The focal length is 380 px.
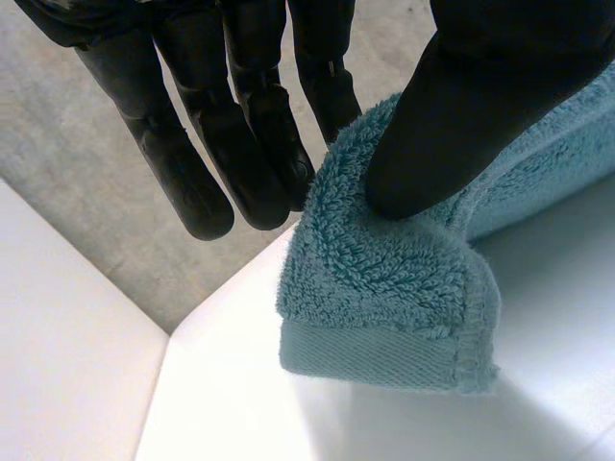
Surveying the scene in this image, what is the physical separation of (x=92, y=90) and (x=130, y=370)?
40.4 centimetres

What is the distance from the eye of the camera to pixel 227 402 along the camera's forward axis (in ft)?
1.087

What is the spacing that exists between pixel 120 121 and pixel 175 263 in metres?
0.237

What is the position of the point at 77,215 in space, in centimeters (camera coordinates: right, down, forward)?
(-35.8, -2.8, 58.0)

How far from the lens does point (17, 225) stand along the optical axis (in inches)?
19.52

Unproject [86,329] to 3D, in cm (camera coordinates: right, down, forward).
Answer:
(-27.0, 11.8, 45.7)

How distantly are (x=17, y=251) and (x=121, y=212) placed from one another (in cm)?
15.7

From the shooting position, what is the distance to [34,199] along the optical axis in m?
0.562

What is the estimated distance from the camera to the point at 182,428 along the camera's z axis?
1.138 ft

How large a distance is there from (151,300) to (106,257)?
99 millimetres

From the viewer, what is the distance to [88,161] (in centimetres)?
57.0

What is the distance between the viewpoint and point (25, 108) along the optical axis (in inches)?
21.21

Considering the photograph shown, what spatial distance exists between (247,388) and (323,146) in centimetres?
43.1

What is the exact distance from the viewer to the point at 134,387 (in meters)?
0.449

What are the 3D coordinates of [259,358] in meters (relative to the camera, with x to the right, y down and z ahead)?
(-0.046, 0.119, 0.357)

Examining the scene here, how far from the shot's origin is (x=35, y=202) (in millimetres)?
563

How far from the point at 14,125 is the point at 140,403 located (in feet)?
1.428

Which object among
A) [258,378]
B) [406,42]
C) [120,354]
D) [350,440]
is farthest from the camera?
[406,42]

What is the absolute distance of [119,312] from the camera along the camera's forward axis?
1.793ft

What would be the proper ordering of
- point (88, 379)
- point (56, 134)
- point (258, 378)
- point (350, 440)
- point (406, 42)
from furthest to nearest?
point (406, 42) → point (56, 134) → point (88, 379) → point (258, 378) → point (350, 440)

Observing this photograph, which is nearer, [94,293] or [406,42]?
[94,293]

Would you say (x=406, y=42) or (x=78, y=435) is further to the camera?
(x=406, y=42)

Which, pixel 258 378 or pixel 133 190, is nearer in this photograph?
pixel 258 378
